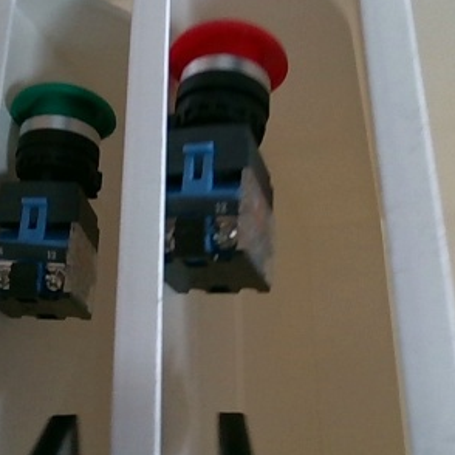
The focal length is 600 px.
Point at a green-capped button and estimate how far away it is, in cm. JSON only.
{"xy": [67, 99], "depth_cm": 20.5}
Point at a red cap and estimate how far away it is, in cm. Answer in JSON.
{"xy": [246, 41], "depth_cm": 17.9}
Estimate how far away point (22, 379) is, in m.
0.195
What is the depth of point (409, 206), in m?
0.133
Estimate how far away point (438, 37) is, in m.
0.232
